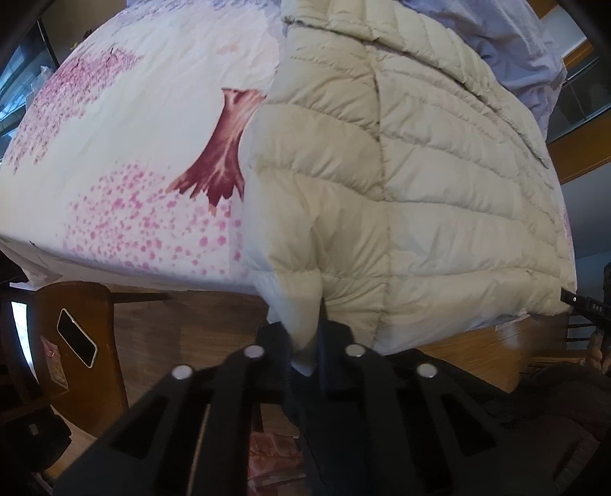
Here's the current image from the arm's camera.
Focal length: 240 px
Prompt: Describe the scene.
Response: A cream quilted padded item lies over a white cloth printed with a tree trunk and pink blossoms, and the dark gripper is at its lower edge. A wooden chair with a phone on it stands at the lower left. The floor below is brown.

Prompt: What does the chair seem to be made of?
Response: Brown wood

Prompt: depth from camera for the surface at (x=237, y=230)
Answer in centimetres.
Response: 12.7

Prompt: Compare the depth of the surface at (x=156, y=205) and the surface at (x=472, y=120); which is closer to the camera?
Response: surface at (x=156, y=205)

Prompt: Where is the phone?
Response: The phone is on the seat of the wooden chair.

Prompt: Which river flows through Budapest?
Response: The Danube flows through Budapest.

Prompt: What's the depth of the flowered bedsheet near (x=115, y=153) in this frame (centimetres)?
Response: 11.4

